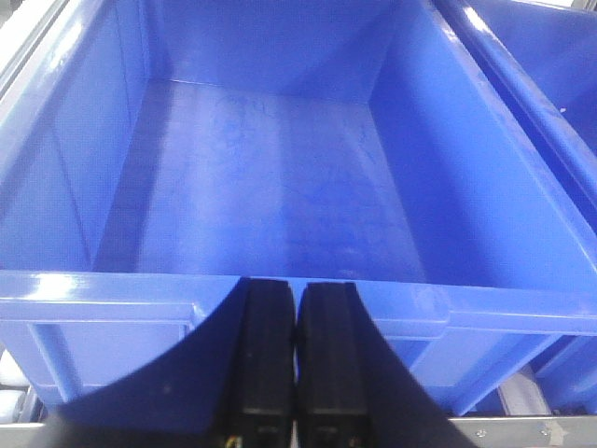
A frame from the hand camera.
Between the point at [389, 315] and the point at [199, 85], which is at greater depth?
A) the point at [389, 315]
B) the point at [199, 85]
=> B
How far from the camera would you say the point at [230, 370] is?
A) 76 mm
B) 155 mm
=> A
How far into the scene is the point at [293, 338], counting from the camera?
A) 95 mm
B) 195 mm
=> A
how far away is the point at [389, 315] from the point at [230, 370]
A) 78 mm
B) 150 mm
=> B
